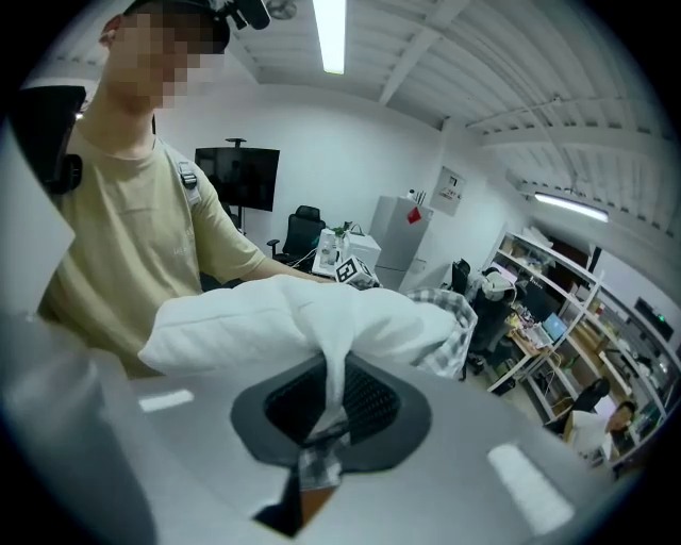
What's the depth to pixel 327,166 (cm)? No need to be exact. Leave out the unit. 184
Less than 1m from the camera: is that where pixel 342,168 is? No
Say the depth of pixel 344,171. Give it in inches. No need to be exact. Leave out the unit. 74
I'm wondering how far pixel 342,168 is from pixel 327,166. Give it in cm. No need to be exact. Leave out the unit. 19
